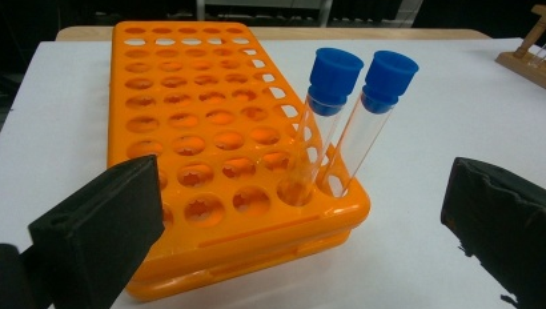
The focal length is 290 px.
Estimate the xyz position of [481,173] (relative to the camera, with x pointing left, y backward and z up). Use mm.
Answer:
(-53, -73, -5)

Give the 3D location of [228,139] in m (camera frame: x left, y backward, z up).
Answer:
(0.027, -0.173, 0.009)

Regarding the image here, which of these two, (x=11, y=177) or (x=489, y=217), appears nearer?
(x=489, y=217)

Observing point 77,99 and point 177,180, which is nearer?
point 177,180

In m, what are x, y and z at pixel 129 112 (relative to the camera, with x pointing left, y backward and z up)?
(0.086, -0.174, 0.025)

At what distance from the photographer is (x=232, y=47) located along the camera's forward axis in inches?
10.19

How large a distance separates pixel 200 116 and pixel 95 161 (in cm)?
9.0

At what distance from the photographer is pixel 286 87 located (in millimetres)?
222

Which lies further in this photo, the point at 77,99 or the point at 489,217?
the point at 77,99

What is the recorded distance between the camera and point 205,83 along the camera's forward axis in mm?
219

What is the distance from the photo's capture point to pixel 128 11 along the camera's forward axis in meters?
1.591

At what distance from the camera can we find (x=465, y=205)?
0.253 ft

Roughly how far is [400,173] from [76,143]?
0.256 m

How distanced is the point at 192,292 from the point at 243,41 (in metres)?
0.219

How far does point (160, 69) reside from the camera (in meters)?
0.214

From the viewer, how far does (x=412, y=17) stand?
257.8cm

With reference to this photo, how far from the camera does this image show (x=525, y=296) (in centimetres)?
6.2

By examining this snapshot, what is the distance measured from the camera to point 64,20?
1.158 metres

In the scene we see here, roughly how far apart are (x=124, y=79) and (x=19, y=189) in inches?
3.77

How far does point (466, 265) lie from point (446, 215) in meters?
0.136

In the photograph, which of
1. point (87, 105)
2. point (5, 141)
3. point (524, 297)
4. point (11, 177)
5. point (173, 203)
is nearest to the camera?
point (524, 297)

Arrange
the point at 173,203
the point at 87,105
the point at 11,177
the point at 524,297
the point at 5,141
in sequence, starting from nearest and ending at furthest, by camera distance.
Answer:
the point at 524,297
the point at 173,203
the point at 11,177
the point at 5,141
the point at 87,105

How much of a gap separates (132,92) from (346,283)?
0.178 m
